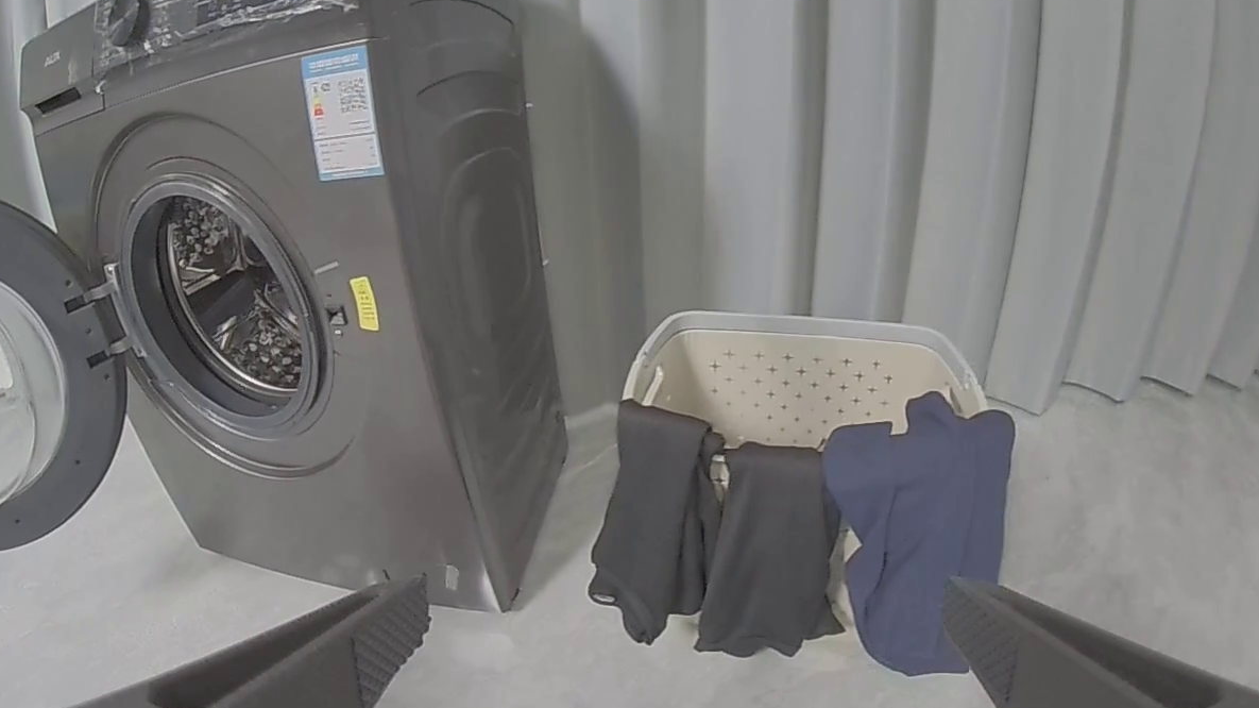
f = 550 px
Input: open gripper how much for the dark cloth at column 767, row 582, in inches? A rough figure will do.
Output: Looks like 4 inches.
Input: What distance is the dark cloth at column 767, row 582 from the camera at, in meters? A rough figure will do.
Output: Around 0.52 meters.
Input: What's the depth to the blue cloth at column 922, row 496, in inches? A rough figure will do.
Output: Somewhere near 18 inches.
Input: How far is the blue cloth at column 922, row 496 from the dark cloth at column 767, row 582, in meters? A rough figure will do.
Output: That's roughly 0.18 meters.
